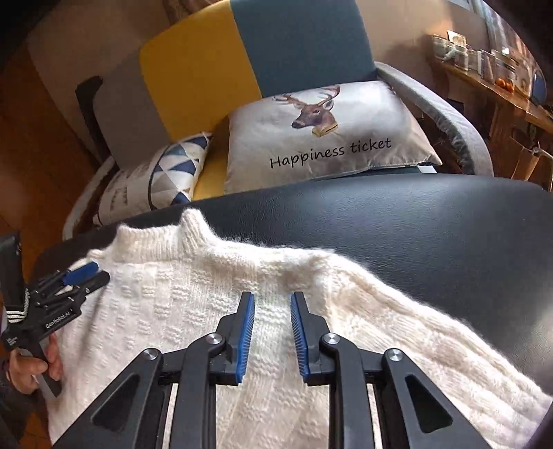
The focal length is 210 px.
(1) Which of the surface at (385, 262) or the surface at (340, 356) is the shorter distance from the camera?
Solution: the surface at (340, 356)
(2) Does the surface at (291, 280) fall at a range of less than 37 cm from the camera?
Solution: yes
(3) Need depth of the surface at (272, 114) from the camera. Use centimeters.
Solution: approx. 46.0 cm
